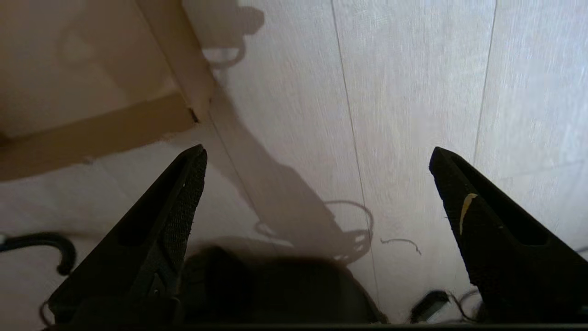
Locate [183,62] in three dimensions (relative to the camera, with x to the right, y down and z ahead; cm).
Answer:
(-11.8, -10.9, 30.8)

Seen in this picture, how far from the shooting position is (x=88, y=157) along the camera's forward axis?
1.041ft

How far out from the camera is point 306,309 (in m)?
0.529

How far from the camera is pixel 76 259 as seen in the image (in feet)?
1.993

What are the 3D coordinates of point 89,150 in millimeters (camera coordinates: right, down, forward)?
(-234, -18, 331)

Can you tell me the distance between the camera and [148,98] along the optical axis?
401mm

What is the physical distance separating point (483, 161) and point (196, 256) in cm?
55.3

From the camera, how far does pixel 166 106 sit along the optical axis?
1.238 ft

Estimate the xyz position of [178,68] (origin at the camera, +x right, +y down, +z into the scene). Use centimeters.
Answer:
(-11.6, -9.7, 28.9)

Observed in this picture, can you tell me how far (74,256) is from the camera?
0.569 metres

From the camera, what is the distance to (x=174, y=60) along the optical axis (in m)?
0.286

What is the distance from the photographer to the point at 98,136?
35.6 centimetres

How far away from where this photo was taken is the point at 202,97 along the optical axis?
13.12 inches
